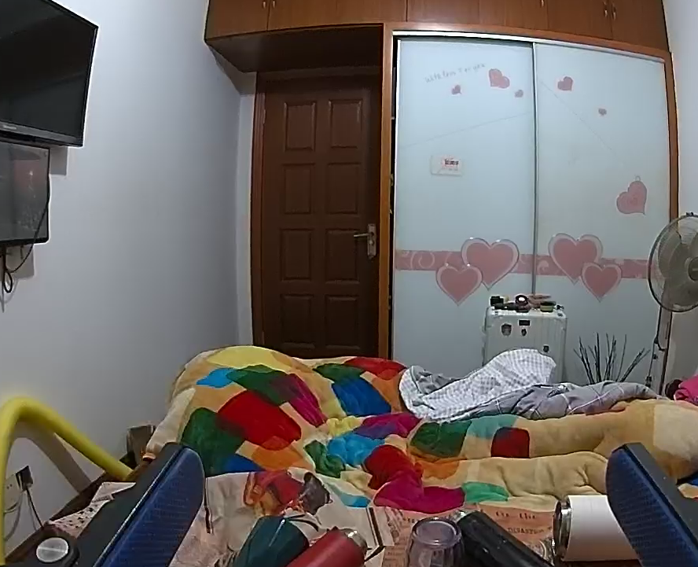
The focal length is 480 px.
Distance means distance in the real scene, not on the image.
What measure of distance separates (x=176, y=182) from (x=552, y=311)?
6.260 feet

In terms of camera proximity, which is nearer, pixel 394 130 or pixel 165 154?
pixel 165 154

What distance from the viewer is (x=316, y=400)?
116.1 centimetres

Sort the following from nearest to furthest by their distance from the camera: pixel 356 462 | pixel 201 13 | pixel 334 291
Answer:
pixel 356 462 → pixel 201 13 → pixel 334 291

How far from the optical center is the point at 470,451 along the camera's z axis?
0.956 m

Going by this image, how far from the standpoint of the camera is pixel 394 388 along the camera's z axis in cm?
129.1

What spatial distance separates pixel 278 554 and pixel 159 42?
7.288 feet

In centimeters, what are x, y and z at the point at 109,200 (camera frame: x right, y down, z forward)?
(-95.7, -33.3, 173.9)

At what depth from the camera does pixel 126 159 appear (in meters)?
1.842

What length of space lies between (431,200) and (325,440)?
1585mm

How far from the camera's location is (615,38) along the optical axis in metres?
2.062

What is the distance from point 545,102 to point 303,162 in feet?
5.065

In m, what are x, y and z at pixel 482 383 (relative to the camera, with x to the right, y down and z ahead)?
(0.355, 0.267, 1.241)

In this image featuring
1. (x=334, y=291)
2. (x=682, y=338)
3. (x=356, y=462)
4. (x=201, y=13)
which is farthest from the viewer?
(x=334, y=291)

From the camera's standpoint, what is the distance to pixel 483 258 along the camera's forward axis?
2.335 metres

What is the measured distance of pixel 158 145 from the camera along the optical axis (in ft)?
6.864

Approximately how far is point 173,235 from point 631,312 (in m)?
2.373

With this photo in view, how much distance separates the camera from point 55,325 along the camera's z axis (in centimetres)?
141.5

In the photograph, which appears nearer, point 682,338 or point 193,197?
point 682,338

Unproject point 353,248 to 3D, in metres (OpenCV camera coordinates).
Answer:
(0.026, -0.222, 3.038)

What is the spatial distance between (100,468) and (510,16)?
2.769 m

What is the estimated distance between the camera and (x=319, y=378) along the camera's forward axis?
1237 mm

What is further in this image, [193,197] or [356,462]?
[193,197]
